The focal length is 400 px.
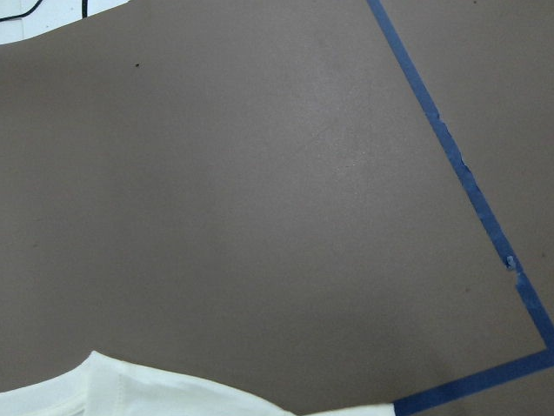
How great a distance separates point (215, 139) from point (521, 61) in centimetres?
24.7

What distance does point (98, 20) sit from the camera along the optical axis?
0.39 metres

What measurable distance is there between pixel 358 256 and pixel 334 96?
132 mm

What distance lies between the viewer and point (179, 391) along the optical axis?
0.864 ft

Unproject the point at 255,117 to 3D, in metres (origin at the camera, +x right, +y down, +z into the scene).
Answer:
(-0.018, -0.073, 0.328)

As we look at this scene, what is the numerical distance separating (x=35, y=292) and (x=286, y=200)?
0.667ft

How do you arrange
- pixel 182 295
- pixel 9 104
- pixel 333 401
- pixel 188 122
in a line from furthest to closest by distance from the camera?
1. pixel 9 104
2. pixel 188 122
3. pixel 182 295
4. pixel 333 401

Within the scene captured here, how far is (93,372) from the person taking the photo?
0.900 ft

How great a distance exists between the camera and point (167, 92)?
34.9 cm

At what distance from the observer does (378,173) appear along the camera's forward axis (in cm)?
29.7

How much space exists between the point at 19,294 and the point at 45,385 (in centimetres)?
7.4

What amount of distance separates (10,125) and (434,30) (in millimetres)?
377

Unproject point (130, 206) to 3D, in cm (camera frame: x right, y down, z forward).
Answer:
(-11.6, -0.1, 31.8)

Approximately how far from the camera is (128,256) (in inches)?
11.97

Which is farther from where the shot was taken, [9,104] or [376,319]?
[9,104]

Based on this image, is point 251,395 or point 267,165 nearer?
point 251,395

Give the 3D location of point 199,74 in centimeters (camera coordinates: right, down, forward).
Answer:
(-6.7, -11.6, 35.0)

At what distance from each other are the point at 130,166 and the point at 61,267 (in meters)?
0.09

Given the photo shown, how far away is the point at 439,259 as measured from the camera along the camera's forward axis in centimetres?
27.0

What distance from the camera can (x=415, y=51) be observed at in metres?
0.33

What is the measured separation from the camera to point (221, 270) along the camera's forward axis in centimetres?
29.0

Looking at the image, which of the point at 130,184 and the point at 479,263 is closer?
the point at 479,263

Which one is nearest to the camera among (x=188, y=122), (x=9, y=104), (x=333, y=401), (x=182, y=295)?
(x=333, y=401)
